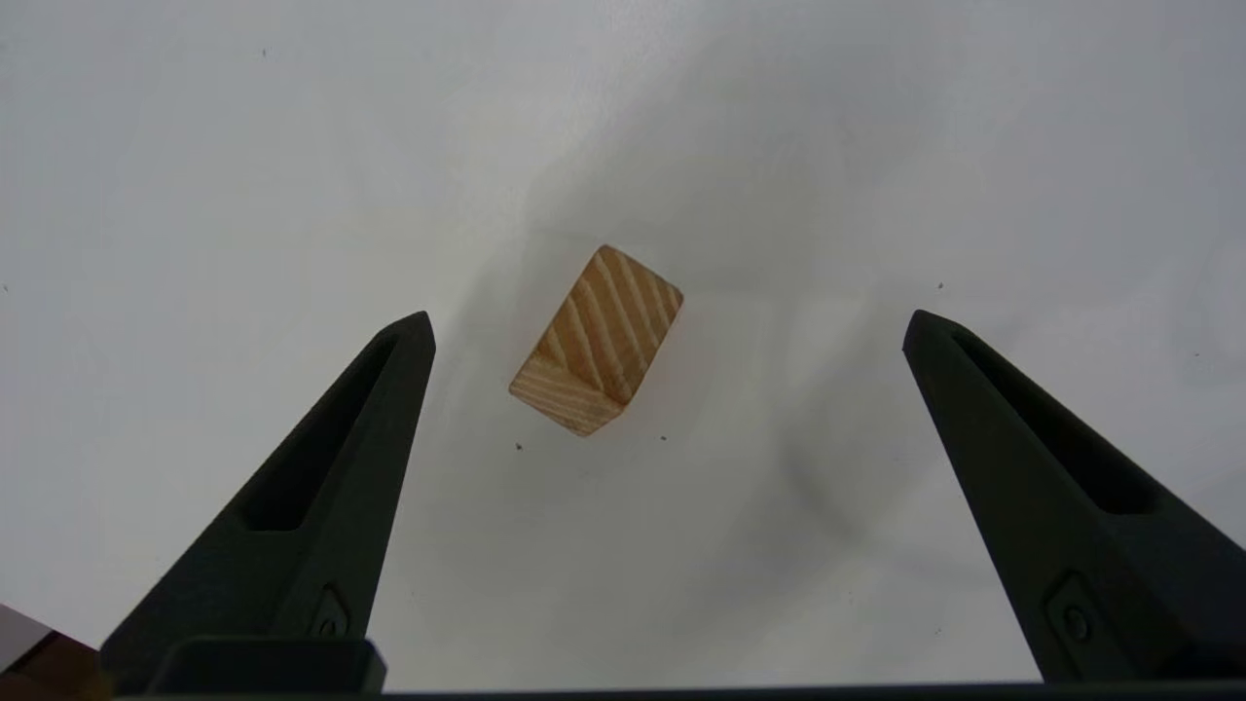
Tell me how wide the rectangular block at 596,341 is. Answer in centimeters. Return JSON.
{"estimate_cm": 2.5}
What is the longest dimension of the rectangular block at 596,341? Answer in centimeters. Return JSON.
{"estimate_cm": 4.7}
